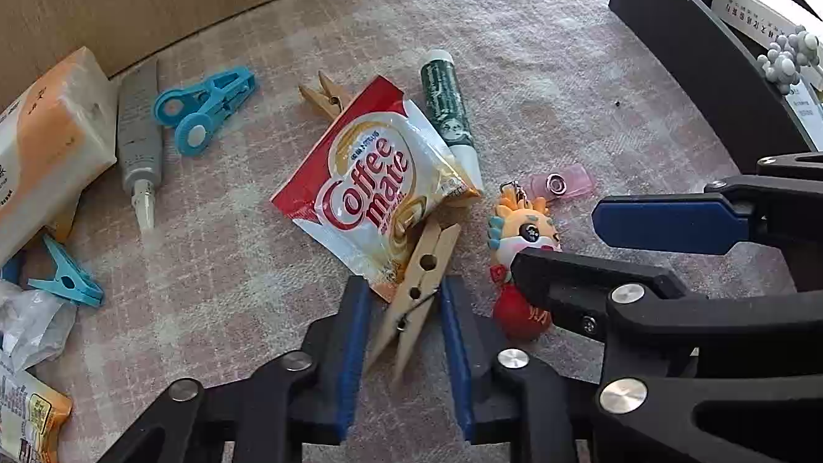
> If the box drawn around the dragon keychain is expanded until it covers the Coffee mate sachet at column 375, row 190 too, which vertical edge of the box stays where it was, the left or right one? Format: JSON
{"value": "right"}
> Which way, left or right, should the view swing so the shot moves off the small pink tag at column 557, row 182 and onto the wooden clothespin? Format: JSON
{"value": "left"}
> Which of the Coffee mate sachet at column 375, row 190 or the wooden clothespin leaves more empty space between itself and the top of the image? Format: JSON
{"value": "the wooden clothespin"}
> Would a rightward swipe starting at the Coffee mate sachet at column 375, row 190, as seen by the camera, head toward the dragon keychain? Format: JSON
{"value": "yes"}
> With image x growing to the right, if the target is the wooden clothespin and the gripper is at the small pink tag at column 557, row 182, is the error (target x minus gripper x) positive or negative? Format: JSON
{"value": "negative"}
